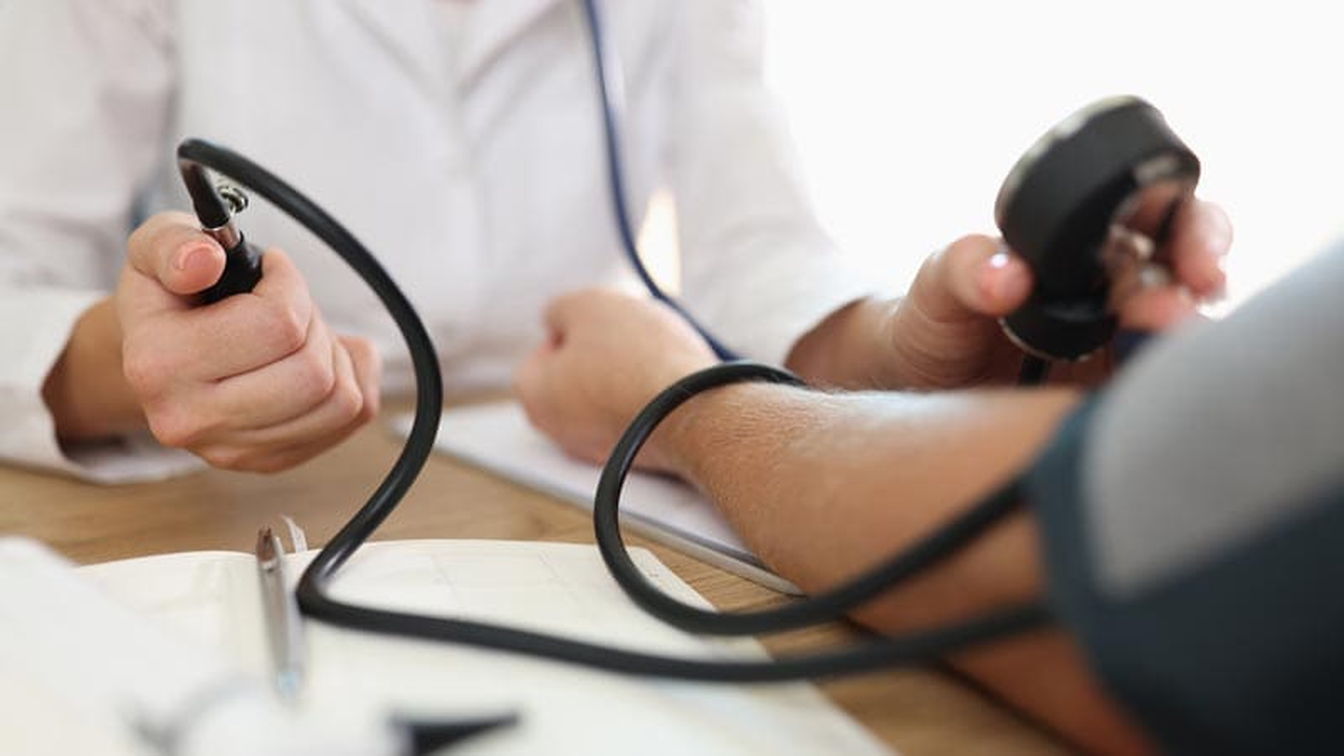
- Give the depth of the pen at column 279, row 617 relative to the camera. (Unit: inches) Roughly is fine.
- 28 inches
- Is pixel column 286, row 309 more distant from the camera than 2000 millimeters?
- no
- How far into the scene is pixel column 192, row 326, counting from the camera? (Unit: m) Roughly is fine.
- 0.88 meters
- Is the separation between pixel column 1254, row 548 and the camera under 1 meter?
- yes
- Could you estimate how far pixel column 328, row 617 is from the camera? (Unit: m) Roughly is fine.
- 0.71 meters
